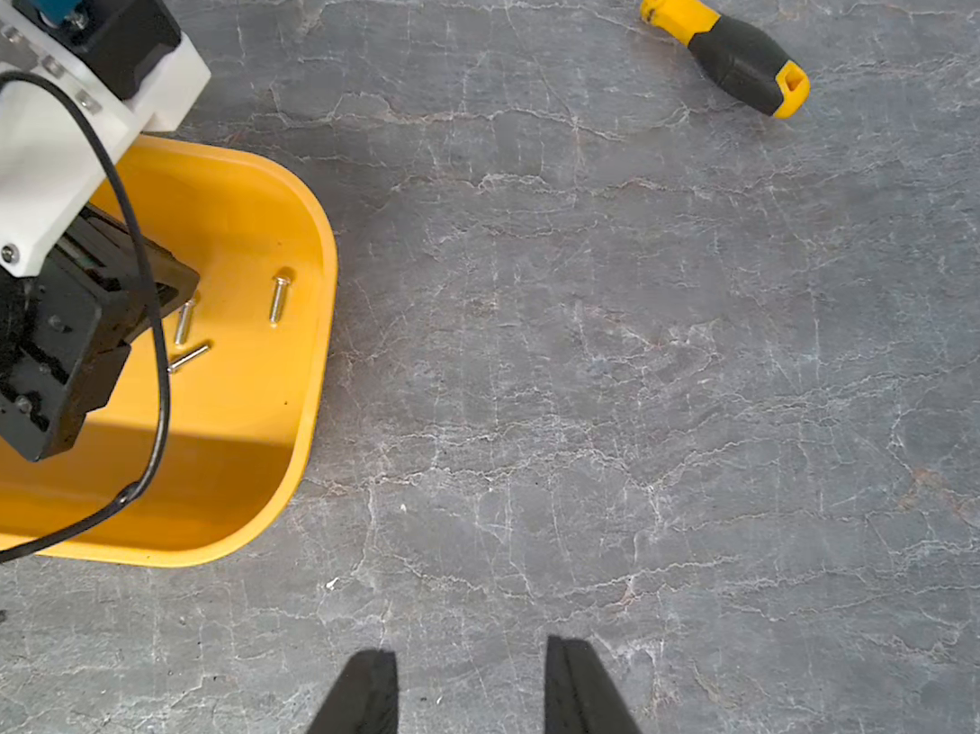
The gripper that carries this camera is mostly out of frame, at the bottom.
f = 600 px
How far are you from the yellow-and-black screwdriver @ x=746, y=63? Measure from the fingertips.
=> ~367 millimeters
